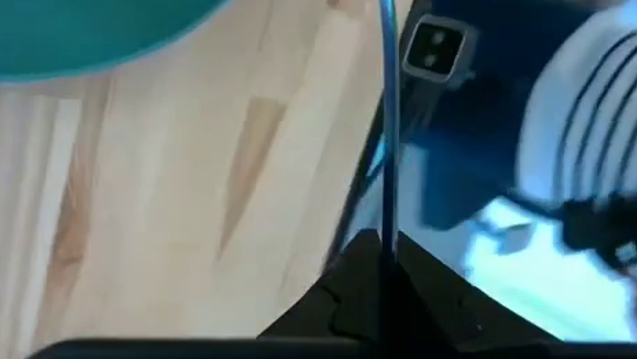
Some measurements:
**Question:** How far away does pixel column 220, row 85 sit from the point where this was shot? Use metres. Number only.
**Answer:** 0.256

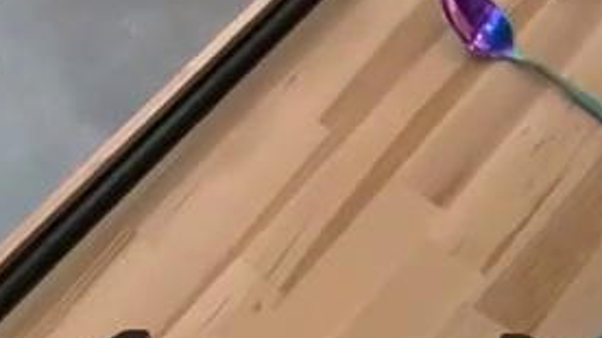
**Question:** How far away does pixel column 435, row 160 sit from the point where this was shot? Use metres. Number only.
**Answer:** 0.489

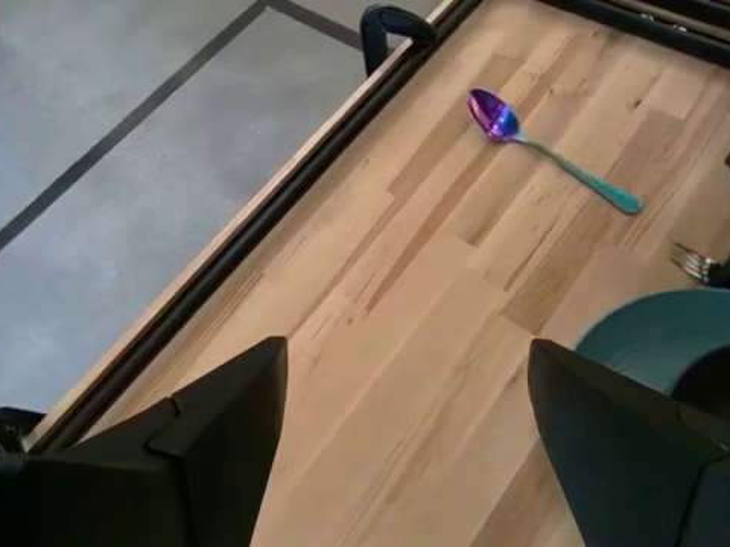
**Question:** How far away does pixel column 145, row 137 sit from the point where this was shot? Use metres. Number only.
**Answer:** 1.830

